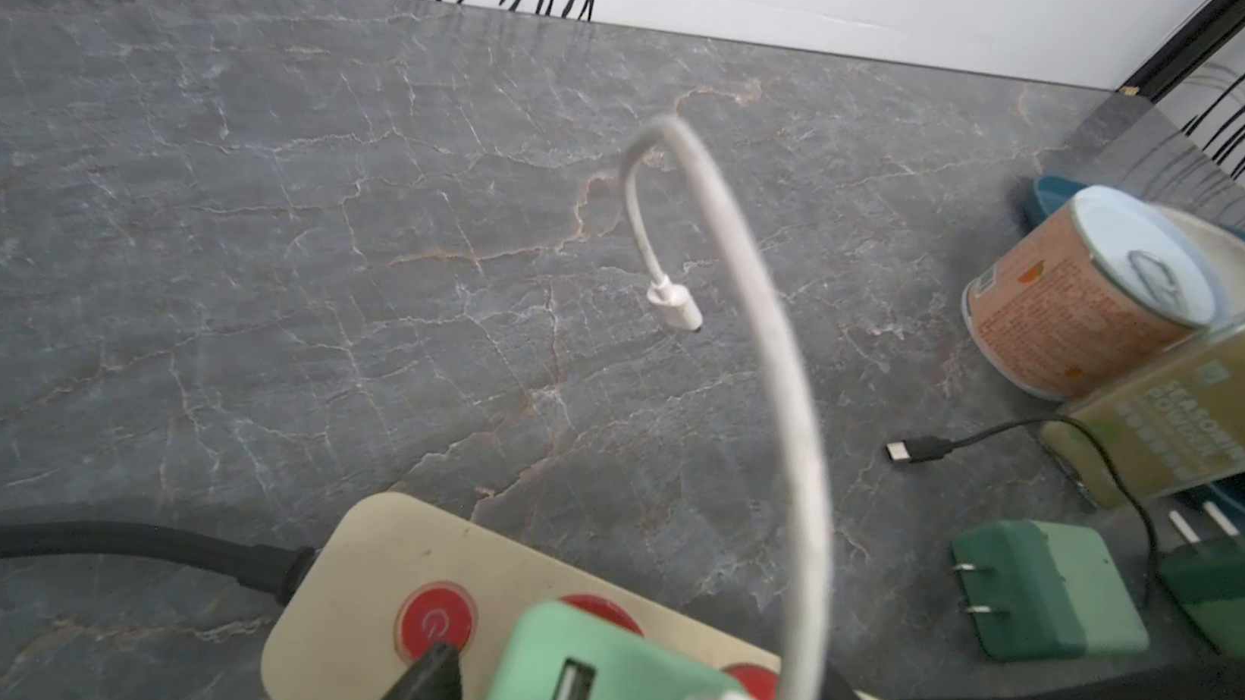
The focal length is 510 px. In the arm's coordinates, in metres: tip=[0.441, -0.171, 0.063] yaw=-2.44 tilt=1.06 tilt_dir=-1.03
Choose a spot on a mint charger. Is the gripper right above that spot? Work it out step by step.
Mint charger: pixel (576, 666)
Where the gripper would land: (623, 657)
Gap right in the image ~ -0.012 m
Gap up in the image ~ -0.003 m
Image right, in the arm's axes = (cos(yaw), sin(yaw)) = (cos(-2.44), sin(-2.44)) = (-0.764, -0.645)
Image up, in the arm's axes = (-sin(yaw), cos(yaw)) = (0.645, -0.764)
Move = gap right * image right + gap up * image up = -0.012 * (-0.764, -0.645) + (-0.003) * (0.645, -0.764) = (0.007, 0.010) m
Goal = tip + move = (0.441, -0.171) + (0.007, 0.010) = (0.448, -0.161) m
Distance to move = sqrt(0.007**2 + 0.010**2) = 0.012 m
Lined up (within 0.02 m)? 0.012 < 0.02, so yes
